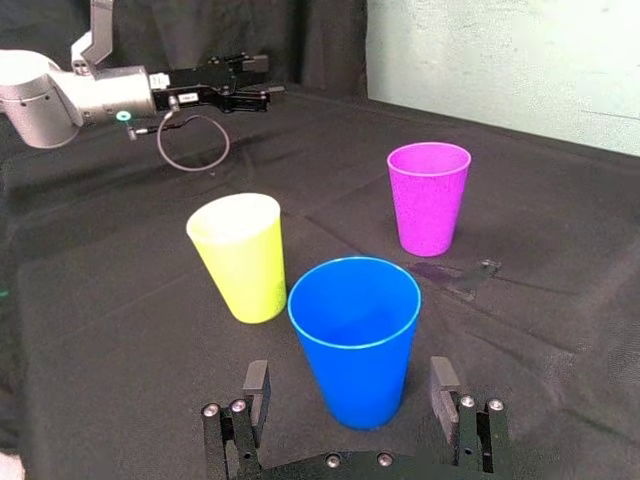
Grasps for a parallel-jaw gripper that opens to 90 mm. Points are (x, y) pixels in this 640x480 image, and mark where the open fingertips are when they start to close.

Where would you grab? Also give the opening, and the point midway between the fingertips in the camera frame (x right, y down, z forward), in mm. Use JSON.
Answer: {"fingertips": [[276, 343], [440, 329]], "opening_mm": 86, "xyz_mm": [18, 48, 207]}

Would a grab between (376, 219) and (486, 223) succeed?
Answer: No

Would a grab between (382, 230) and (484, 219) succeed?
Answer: No

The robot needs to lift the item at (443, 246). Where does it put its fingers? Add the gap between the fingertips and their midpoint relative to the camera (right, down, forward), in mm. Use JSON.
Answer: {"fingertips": [[383, 208], [478, 198]], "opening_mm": 74, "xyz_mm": [83, -34, 308]}

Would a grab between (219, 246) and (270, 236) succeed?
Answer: No

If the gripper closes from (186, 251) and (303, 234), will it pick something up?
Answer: Yes

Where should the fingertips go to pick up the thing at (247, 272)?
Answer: [[184, 268], [300, 235]]

